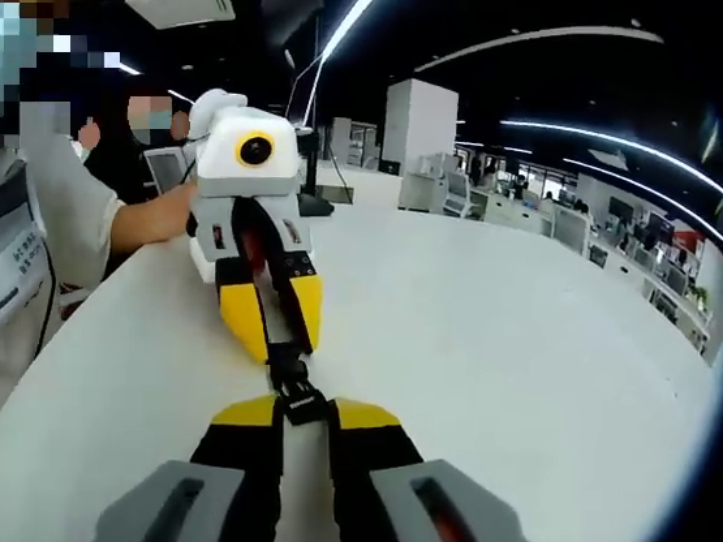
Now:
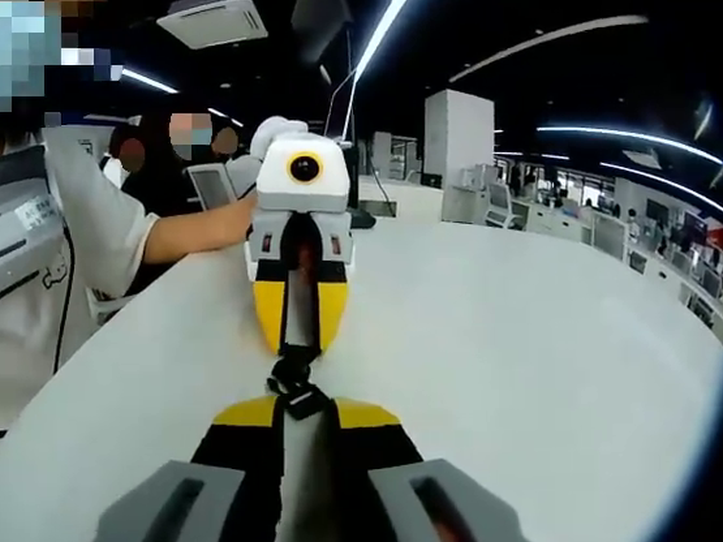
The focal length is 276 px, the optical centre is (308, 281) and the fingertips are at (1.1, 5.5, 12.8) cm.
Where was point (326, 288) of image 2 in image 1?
[299, 282]
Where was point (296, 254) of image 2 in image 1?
[242, 242]
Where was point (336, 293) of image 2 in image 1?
[310, 287]
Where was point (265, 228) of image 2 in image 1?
[211, 218]
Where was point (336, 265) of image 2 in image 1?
[300, 255]
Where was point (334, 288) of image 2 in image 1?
[306, 281]
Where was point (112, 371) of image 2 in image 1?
[83, 374]
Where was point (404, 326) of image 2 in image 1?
[370, 322]
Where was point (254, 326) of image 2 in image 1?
[216, 324]
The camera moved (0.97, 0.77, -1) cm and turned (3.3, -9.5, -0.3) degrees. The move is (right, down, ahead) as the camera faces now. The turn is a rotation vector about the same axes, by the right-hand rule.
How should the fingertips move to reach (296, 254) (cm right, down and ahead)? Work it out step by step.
In image 1: (242, 242)
Lens distortion: small
Corrected for the turn = (242, 242) rotated by (-3.3, 9.5, 0.3) degrees = (289, 259)
Parallax in x = 289 - 296 = -7 px, too small to triangulate
Estimated depth ≈ 23.6 cm
Right of the camera = (x - centre x) × depth / focal length = (296 - 308) × 23.6 / 276 = -1.0 cm
Down from the camera = (y - centre y) × depth / focal length = (254 - 281) × 23.6 / 276 = -2.3 cm
From the fingertips = (right, down, depth) - fingertips = (-1.0, -2.3, 23.6) - (1.1, 5.5, 12.8) = (-2.1, -7.8, 10.8) cm
Is that point where the fingertips would close? no
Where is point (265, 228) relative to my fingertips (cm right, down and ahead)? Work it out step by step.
In image 1: (211, 218)
Lens distortion: too large to triangulate
Estimated depth ≈ 20.8 cm
Right of the camera ≈ -3.4 cm
Down from the camera ≈ -4.1 cm
From the fingertips = (right, down, depth) - fingertips = (-3.4, -4.1, 20.8) - (1.1, 5.5, 12.8) = (-4.5, -9.6, 8.0) cm
Is that point where the fingertips would close? no
